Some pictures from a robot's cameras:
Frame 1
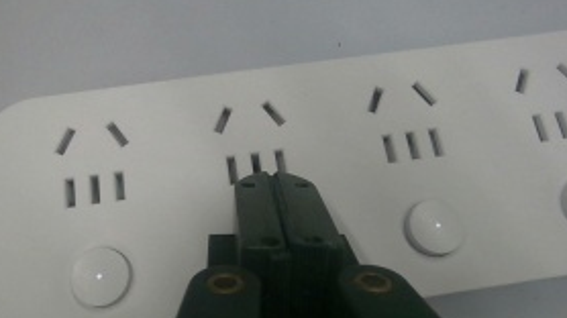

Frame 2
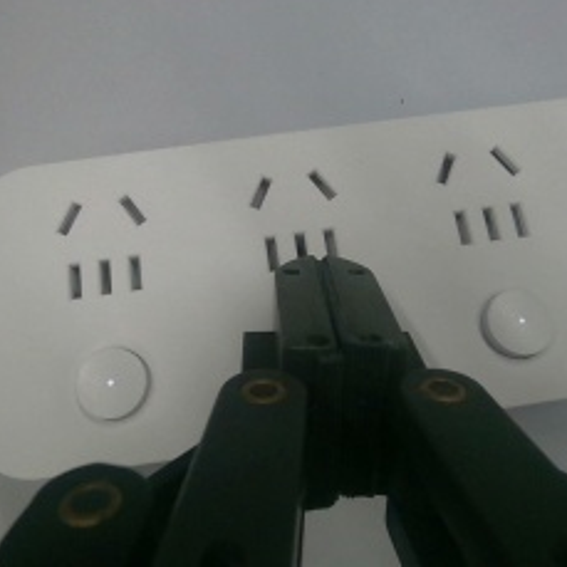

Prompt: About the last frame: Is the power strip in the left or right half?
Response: left

